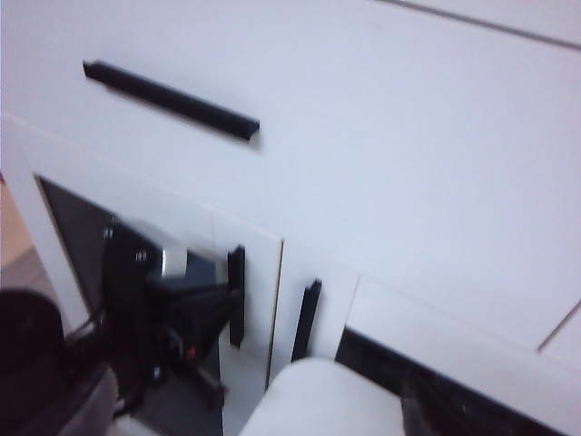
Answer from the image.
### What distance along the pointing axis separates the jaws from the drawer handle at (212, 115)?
212 mm

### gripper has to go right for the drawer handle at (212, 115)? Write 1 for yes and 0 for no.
0

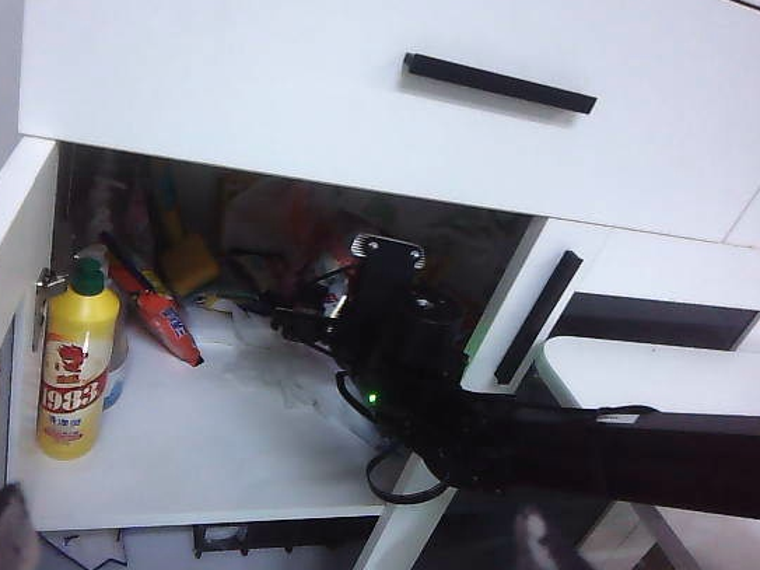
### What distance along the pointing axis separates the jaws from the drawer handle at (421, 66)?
351 mm

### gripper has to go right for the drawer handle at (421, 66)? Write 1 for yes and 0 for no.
1

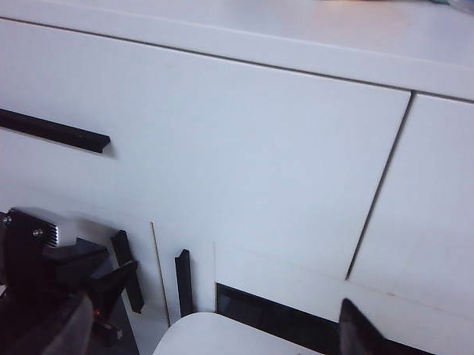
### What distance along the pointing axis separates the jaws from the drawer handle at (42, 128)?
220 mm

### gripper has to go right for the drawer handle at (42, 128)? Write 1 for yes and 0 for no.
0

